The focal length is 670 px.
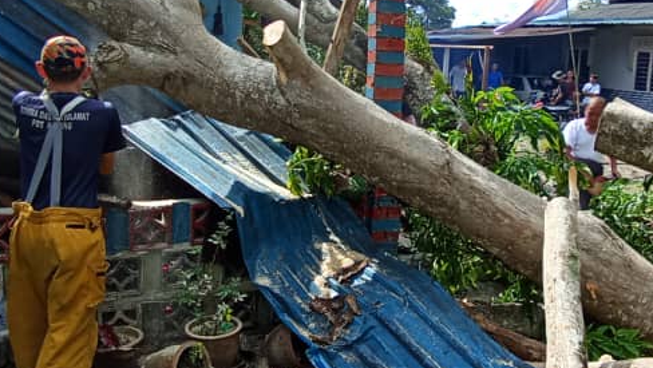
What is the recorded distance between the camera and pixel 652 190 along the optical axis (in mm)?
5451

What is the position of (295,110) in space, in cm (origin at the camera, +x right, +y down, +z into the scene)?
(-16, -42, 384)

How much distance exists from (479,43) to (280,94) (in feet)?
62.7

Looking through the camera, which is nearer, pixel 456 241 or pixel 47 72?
pixel 47 72

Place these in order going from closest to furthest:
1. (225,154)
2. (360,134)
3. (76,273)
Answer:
(76,273)
(360,134)
(225,154)

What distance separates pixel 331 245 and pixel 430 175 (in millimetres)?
730

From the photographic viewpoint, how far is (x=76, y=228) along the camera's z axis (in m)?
3.08

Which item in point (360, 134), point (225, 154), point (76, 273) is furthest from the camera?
point (225, 154)

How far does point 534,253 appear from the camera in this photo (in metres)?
3.90

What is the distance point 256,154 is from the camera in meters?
5.29

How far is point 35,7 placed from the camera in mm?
5271

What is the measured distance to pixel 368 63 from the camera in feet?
14.2

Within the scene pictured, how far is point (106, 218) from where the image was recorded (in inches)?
152

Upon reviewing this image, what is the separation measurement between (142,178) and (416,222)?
6.52ft

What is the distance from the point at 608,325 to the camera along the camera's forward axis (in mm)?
3903

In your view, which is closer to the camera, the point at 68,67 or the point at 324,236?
the point at 68,67

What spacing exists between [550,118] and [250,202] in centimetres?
221

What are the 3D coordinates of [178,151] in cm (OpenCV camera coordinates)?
(-99, -22, 475)

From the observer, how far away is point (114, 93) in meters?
5.82

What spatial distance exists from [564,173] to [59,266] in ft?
10.5

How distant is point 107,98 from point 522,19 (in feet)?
22.4

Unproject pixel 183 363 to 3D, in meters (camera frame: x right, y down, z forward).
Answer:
(-0.72, 0.93, 3.62)

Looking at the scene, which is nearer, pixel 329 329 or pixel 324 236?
pixel 329 329
